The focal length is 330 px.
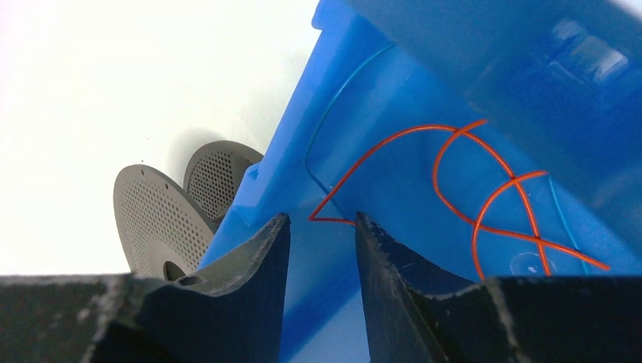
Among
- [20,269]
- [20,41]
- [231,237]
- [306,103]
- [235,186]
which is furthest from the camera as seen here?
[20,269]

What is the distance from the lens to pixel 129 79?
33.1 cm

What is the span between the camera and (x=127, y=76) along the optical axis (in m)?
0.331

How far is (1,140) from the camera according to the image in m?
0.399

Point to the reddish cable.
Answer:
[436,176]

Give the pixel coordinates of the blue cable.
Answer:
(316, 132)

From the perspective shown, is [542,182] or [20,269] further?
[20,269]

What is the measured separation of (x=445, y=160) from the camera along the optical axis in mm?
143

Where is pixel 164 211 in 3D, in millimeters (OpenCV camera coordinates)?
(-99, 18, 203)

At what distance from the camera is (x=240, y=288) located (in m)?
0.066

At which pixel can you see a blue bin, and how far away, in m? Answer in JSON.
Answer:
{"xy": [258, 190], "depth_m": 0.141}

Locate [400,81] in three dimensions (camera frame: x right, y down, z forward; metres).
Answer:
(0.033, -0.043, 0.137)

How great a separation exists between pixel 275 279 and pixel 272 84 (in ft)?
0.446

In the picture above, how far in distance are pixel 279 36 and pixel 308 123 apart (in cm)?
8.6

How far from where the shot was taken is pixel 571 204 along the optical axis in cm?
11.9

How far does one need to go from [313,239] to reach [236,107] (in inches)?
4.76

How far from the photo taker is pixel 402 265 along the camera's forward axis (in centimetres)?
8.6

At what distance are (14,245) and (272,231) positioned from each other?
585 millimetres

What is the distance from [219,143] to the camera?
25.4cm

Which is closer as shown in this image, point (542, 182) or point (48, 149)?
point (542, 182)
